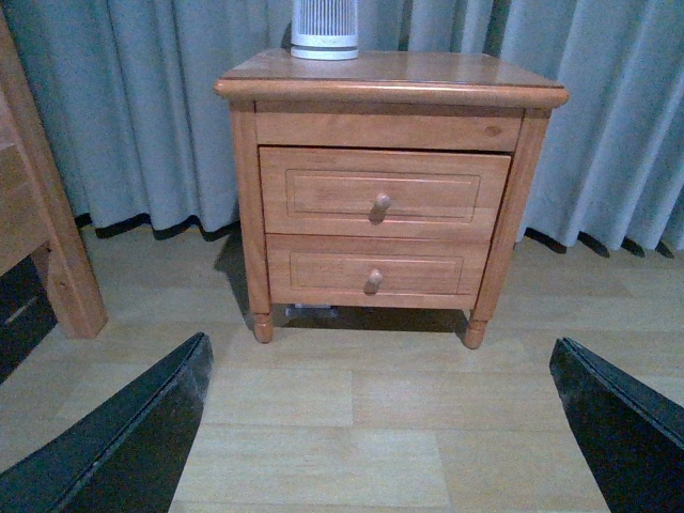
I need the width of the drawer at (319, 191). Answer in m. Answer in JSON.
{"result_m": 0.135}
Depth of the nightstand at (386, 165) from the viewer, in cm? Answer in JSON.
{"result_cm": 61.4}
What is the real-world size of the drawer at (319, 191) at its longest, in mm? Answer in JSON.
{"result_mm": 357}
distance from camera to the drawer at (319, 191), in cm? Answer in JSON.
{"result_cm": 63.7}
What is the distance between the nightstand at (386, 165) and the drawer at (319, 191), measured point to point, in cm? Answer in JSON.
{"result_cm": 10.7}
